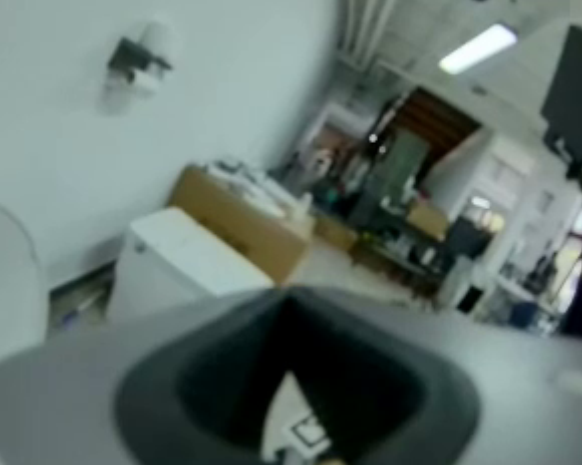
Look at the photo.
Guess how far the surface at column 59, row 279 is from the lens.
41.7 in

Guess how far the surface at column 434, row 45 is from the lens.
100.5 in

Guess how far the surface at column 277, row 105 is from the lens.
96.8 in

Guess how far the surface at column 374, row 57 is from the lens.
135.2 in

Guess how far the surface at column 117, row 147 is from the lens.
35.9 in

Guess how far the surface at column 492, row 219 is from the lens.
156.2 in

